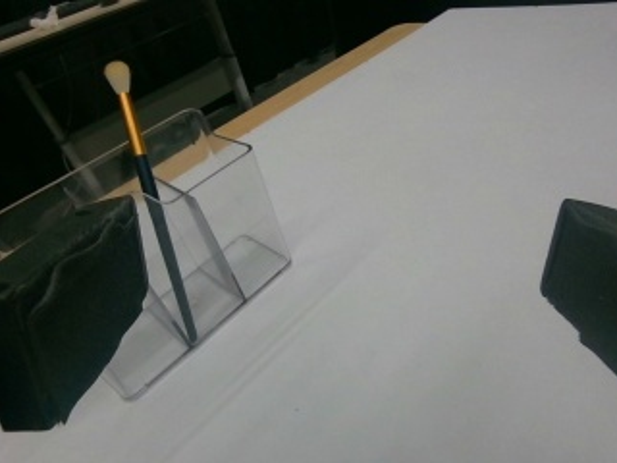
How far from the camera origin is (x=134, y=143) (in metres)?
0.231

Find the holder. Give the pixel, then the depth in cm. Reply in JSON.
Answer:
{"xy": [195, 261], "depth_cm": 22.1}

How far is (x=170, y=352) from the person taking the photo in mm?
232

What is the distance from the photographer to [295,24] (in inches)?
98.04

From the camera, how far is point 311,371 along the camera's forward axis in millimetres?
210

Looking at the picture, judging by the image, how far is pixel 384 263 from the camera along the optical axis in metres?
0.254

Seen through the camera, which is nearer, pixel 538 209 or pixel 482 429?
pixel 482 429

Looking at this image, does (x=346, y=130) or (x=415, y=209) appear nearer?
(x=415, y=209)

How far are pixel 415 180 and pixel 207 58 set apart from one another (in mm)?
1821

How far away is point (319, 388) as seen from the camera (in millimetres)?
201

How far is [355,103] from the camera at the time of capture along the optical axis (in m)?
0.448

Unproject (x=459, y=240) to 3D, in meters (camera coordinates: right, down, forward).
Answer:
(0.092, 0.005, 0.254)

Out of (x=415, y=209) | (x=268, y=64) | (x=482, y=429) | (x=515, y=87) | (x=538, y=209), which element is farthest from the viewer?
(x=268, y=64)

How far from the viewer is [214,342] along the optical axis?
0.787 ft

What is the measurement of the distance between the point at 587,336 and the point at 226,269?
0.615ft

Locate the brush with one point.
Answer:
(149, 193)

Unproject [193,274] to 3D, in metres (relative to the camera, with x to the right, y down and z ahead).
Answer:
(-0.061, 0.023, 0.223)

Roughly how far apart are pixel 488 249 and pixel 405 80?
0.286 meters

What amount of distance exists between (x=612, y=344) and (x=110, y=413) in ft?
0.750
